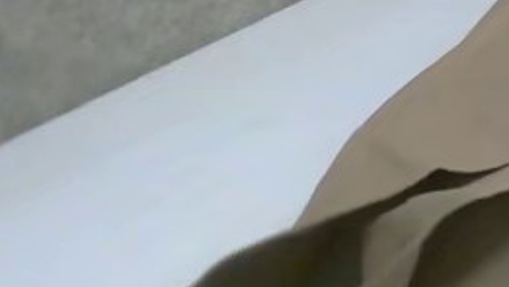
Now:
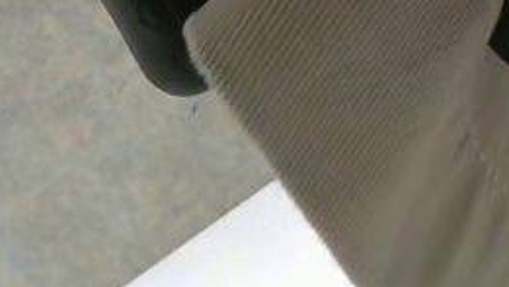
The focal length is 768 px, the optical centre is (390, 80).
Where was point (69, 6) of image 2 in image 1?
out of view
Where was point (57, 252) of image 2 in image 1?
out of view
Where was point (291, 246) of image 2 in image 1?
out of view
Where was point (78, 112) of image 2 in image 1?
out of view
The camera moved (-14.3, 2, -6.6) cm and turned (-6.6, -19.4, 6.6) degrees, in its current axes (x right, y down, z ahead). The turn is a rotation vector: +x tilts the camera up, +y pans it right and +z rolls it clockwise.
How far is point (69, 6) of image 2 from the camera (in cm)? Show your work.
Match in image 1: out of view, so can't triangulate
Depth: about 65.3 cm
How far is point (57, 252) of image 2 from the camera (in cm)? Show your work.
Match in image 1: out of view, so can't triangulate
Depth: about 68.2 cm
